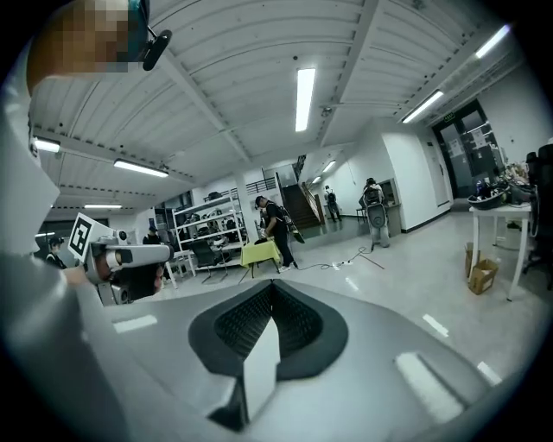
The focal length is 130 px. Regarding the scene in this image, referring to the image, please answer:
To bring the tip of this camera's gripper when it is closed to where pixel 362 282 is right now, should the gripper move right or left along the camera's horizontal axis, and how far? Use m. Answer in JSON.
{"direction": "right", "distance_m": 1.149}

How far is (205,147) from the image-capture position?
2.526m

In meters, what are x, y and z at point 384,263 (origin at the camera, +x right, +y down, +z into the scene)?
(1.680, 0.704, 1.622)

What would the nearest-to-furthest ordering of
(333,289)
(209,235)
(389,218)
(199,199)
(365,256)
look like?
(333,289) → (365,256) → (389,218) → (209,235) → (199,199)

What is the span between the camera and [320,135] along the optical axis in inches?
118.81

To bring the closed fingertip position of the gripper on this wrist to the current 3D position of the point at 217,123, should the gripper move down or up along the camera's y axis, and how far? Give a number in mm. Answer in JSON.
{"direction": "up", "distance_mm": 1635}

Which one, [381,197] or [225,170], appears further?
[225,170]

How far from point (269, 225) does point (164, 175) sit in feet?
8.504

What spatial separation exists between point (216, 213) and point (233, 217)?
56.9 centimetres

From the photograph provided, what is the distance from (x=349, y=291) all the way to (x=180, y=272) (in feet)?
14.619

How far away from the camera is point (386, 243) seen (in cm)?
205.6

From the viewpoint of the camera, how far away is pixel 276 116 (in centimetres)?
212.3

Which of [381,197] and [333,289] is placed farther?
[381,197]

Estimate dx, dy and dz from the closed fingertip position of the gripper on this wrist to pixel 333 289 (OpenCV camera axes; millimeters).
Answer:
(768, 890, 1415)

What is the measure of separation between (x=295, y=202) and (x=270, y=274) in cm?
265.0

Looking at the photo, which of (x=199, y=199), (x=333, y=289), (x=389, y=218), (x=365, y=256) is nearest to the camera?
(x=333, y=289)

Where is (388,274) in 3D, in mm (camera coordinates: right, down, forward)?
(1518, 751, 1356)

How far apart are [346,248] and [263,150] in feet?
10.751

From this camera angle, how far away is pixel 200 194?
13.966ft

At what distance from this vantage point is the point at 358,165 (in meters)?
3.508

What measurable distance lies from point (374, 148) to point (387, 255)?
104.60 inches

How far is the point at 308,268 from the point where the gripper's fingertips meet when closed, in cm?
242.7

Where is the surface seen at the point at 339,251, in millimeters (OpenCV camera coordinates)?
(1390, 729, 2644)

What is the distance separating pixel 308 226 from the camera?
4348 mm

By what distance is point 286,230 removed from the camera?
95.91 inches

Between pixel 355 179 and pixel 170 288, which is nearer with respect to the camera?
pixel 170 288

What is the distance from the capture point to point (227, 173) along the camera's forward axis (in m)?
3.729
